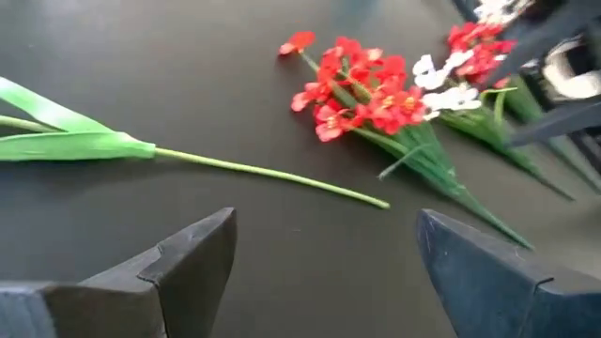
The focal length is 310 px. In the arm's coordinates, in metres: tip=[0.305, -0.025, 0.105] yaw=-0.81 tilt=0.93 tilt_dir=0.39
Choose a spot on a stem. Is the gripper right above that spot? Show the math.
Stem: pixel (184, 156)
Where the gripper would land: (242, 275)
Offset right in the image ≈ -0.051 m
Offset up in the image ≈ 0.075 m
Image right, in the arm's axes = (cos(yaw), sin(yaw)) = (cos(-0.81), sin(-0.81)) = (0.689, -0.724)
Image up, in the arm's axes = (-sin(yaw), cos(yaw)) = (0.724, 0.689)
Move = offset right · image right + offset up · image up = -0.051 · (0.689, -0.724) + 0.075 · (0.724, 0.689) = (0.019, 0.089) m
Goal = tip + move = (0.305, -0.025) + (0.019, 0.089) = (0.324, 0.064) m
Distance to move = √(0.019² + 0.089²) = 0.091 m
Lined up (within 0.02 m)? 0.091 ≥ 0.02, so no
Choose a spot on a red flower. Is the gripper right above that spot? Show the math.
Red flower: pixel (303, 38)
Where the gripper would land: (242, 275)
Offset right in the image ≈ 0.036 m
Offset up in the image ≈ 0.234 m
Image right, in the arm's axes = (cos(yaw), sin(yaw)) = (cos(-0.81), sin(-0.81)) = (0.689, -0.724)
Image up, in the arm's axes = (-sin(yaw), cos(yaw)) = (0.724, 0.689)
Move = offset right · image right + offset up · image up = 0.036 · (0.689, -0.724) + 0.234 · (0.724, 0.689) = (0.194, 0.135) m
Goal = tip + move = (0.305, -0.025) + (0.194, 0.135) = (0.499, 0.110) m
Distance to move = √(0.194² + 0.135²) = 0.236 m
Lined up (within 0.02 m)? 0.236 ≥ 0.02, so no
